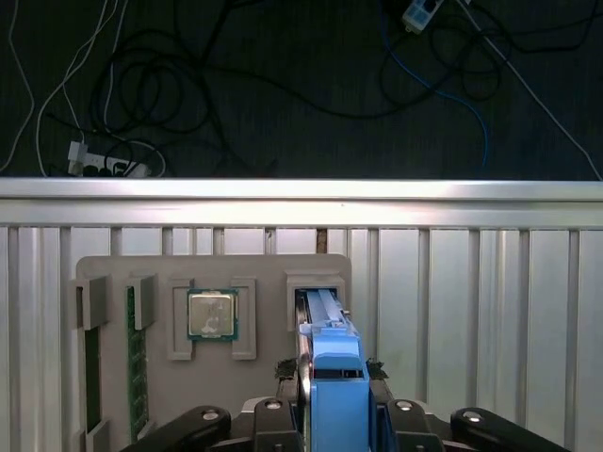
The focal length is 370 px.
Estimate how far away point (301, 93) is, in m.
1.08
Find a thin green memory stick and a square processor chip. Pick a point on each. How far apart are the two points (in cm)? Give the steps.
Thin green memory stick: at (138, 358), depth ≈ 26.3 cm
Square processor chip: at (212, 314), depth ≈ 26.6 cm
Difference across the image ≈ 6.1 cm
Depth difference = 26.6 - 26.3 = 0.3 cm
Distance = √(difference across the image² + depth difference²) = √(6.1² + 0.3²) = 6.1 cm
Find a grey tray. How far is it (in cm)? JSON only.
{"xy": [265, 273], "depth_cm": 27.9}
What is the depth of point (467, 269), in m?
0.29
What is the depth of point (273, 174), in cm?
108.8
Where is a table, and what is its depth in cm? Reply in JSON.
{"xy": [471, 312], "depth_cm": 28.9}
